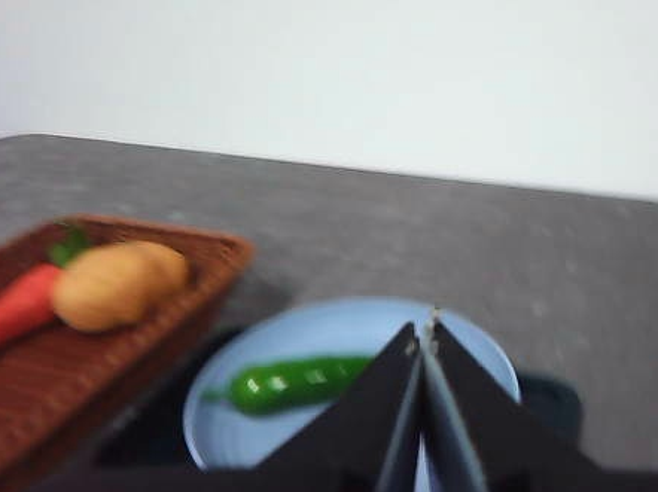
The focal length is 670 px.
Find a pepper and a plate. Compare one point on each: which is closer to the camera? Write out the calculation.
Pepper: pixel (294, 382), depth ~ 41.9 cm
Plate: pixel (308, 338), depth ~ 47.7 cm
Depths: 41.9 < 47.7
Closer to the camera: pepper
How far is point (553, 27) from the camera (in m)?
0.716
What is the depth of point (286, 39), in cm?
81.1
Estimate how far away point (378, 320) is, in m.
0.492
